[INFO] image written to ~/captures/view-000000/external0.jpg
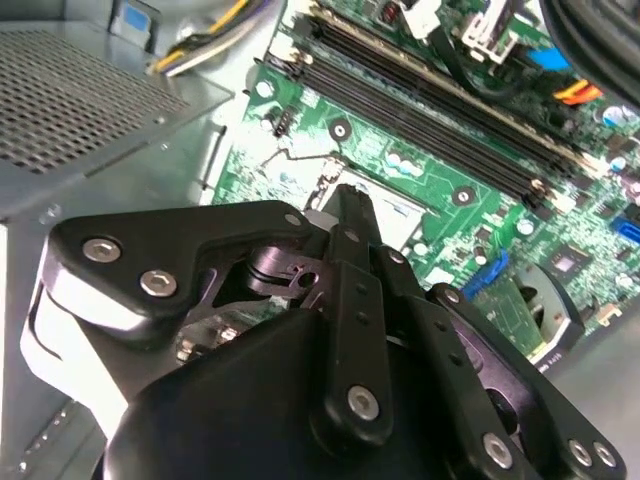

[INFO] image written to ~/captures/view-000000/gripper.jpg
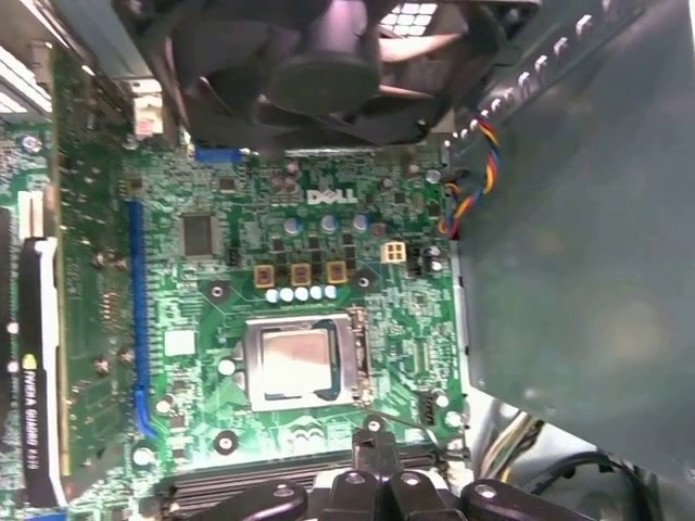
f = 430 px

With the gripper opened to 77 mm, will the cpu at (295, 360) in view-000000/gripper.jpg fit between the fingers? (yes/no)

Yes

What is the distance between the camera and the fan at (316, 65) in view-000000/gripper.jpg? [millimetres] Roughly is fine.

Depth: 118 mm.

